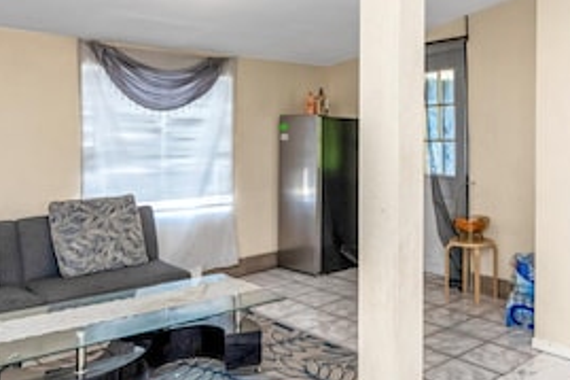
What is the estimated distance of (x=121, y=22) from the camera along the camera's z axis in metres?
4.32

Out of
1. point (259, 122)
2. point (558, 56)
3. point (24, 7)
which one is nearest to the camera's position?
point (558, 56)

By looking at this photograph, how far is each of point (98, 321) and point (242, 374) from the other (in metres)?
0.79

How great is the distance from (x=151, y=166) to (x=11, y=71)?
1.21 metres

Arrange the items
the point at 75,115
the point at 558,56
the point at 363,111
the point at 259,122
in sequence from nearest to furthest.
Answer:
1. the point at 363,111
2. the point at 558,56
3. the point at 75,115
4. the point at 259,122

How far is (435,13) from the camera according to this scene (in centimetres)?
439

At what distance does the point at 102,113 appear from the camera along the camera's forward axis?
4.81 metres

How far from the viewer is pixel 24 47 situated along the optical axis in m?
4.47

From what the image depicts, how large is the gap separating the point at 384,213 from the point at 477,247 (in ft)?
7.74

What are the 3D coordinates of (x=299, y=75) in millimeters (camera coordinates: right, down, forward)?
(190, -1184, 5836)

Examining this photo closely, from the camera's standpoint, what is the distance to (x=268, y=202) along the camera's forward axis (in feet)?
18.8

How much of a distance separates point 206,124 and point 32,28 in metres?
1.50

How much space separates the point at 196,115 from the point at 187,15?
3.75 ft

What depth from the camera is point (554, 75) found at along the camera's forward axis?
305cm

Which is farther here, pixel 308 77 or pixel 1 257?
pixel 308 77

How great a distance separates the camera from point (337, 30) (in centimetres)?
470

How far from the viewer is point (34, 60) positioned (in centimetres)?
452

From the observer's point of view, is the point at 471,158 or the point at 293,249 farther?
the point at 293,249

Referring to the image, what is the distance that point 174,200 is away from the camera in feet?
17.0

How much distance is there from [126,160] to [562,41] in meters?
3.48

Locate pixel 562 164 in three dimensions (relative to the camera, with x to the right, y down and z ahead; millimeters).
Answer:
(1615, -145, 3060)

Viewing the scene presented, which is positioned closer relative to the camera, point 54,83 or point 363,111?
point 363,111

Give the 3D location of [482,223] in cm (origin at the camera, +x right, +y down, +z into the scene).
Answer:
(158, 27, 434)
